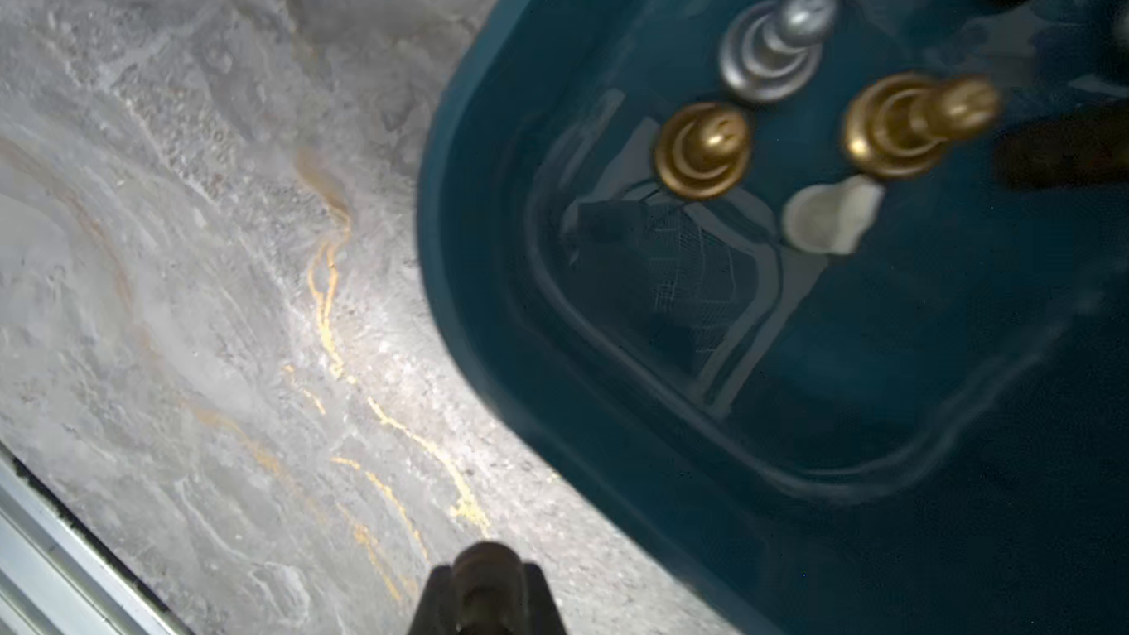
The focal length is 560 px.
- To protect a centred gripper from the golden pawn near column 910, row 114, on which side should a bumper pad go, right or left?
[A] right [B] left
- A
- Suppose a pointer is wrongly resting on the golden pawn near column 910, row 114 instead of the dark pawn near column 1121, row 141. To fix it, should it slide left or right in the picture?
[A] left [B] right
- B
